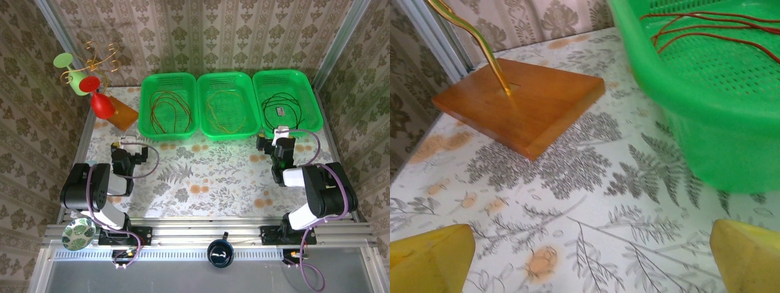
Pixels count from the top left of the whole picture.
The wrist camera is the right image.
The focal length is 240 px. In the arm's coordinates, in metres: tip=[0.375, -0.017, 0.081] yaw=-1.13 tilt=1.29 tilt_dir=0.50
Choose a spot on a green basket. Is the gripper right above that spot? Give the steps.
Green basket: at (707, 122)
Going straight down, the gripper lands at: (613, 287)
Error right in the image ≈ 0.049 m
Error up in the image ≈ 0.023 m
Image right, in the arm's axes = (cos(yaw), sin(yaw)) = (cos(-1.13), sin(-1.13)) = (0.427, -0.904)
Image up, in the arm's axes = (-sin(yaw), cos(yaw)) = (0.904, 0.427)
Move = error right × image right + error up × image up = 0.049 × (0.427, -0.904) + 0.023 × (0.904, 0.427) = (0.042, -0.034) m
Target = tip + move = (0.375, -0.017) + (0.042, -0.034) = (0.417, -0.051) m
Distance to move = √(0.042² + (-0.034)²) = 0.054 m
Lined up (within 0.02 m)? 0.054 ≥ 0.02, so no
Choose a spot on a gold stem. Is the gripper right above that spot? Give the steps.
Gold stem: at (491, 58)
Going straight down, the gripper lands at: (613, 287)
Error right in the image ≈ -0.110 m
Error up in the image ≈ 0.217 m
Image right, in the arm's axes = (cos(yaw), sin(yaw)) = (cos(-1.13), sin(-1.13)) = (0.427, -0.904)
Image up, in the arm's axes = (-sin(yaw), cos(yaw)) = (0.904, 0.427)
Move = error right × image right + error up × image up = -0.110 × (0.427, -0.904) + 0.217 × (0.904, 0.427) = (0.149, 0.192) m
Target = tip + move = (0.375, -0.017) + (0.149, 0.192) = (0.524, 0.175) m
Distance to move = √(0.149² + 0.192²) = 0.243 m
Lined up (within 0.02 m)? 0.243 ≥ 0.02, so no
